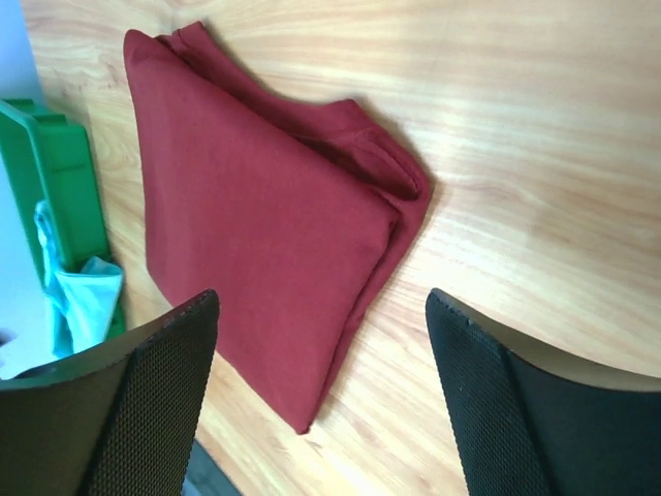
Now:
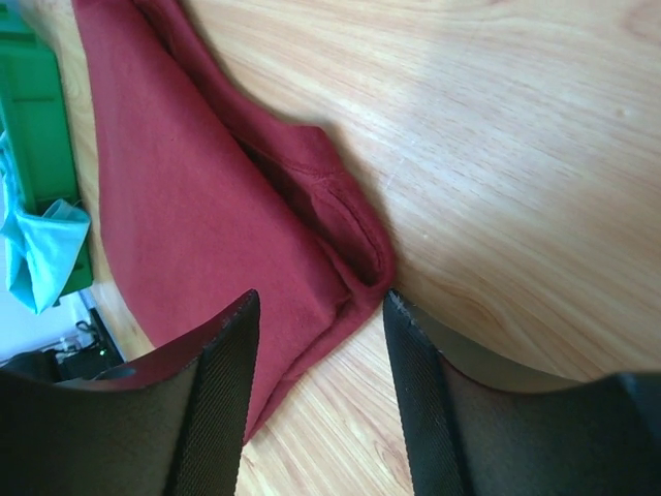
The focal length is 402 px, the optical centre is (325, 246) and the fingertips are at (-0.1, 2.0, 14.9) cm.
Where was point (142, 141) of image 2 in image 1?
[197, 154]
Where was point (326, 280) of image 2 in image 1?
[376, 211]
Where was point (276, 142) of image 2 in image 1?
[316, 122]
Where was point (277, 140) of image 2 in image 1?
[317, 120]
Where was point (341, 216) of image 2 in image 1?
[380, 158]
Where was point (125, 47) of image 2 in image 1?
[179, 83]
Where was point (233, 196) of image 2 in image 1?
[287, 171]
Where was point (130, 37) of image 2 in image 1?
[179, 75]
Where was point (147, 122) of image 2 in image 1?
[202, 137]
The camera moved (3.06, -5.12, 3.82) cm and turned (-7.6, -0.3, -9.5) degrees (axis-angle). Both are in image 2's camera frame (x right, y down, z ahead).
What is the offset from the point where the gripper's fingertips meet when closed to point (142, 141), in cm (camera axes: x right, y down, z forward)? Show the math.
Same point in image 1: (197, 154)
Lens distortion: small
Corrected for the turn = (197, 154) rotated by (7.6, 0.3, 9.5) degrees = (216, 75)
Parallax in x = 216 - 142 = 74 px
Pixels from centre = 216 - 325 = -109 px
Depth = (focal length * move right - pixels from centre * move ahead) / parallax = (402 * 3.06 - (-109) * 3.82) / 74 = (1230.12 - (-416.38)) / 74 = 1646.5 / 74 = 22.2 cm
Right of the camera ~ -10.3 cm
Down from the camera ~ -5.9 cm
Offset = (right, down, depth) - fingertips = (-10.3, -5.9, 22.2) - (-0.1, 2.0, 14.9) = (-10.2, -7.9, 7.3) cm
Between the fingers? no
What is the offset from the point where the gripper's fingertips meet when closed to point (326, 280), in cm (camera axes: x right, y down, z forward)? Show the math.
Same point in image 1: (376, 211)
Lens distortion: small
Corrected for the turn = (376, 211) rotated by (7.6, 0.3, 9.5) degrees = (389, 166)
Parallax in y = 166 - 280 = -114 px
Pixels from centre = 166 - 246 = -80 px
Depth = (focal length * move down - pixels from centre * move ahead) / parallax = (402 * (-5.12) - (-80) * 3.82) / (-114) = (-2058.24 - (-305.6)) / (-114) = -1752.64 / (-114) = 15.4 cm
Right of the camera = (x - centre x) * depth / focal length = (326 - 325) * 15.4 / 402 = 0.0 cm
Down from the camera = (y - centre y) * depth / focal length = (280 - 246) * 15.4 / 402 = 1.3 cm
Offset = (right, down, depth) - fingertips = (0.0, 1.3, 15.4) - (-0.1, 2.0, 14.9) = (0.1, -0.7, 0.5) cm
Between the fingers? maybe
